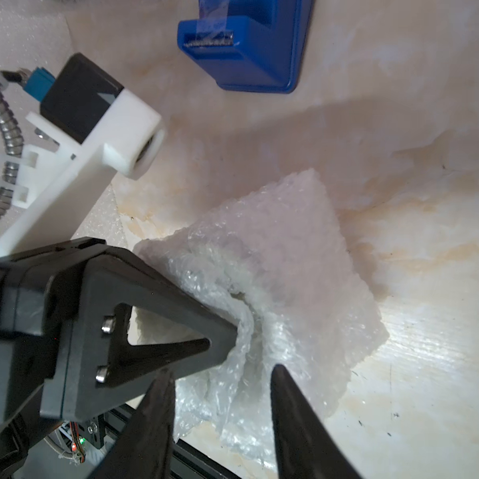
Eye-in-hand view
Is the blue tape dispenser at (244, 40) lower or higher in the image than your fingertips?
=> higher
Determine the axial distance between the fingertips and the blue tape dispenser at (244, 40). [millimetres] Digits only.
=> 100
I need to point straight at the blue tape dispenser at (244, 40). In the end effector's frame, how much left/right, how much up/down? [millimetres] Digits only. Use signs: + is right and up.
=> (9, 108)
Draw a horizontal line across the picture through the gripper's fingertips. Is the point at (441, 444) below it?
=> yes
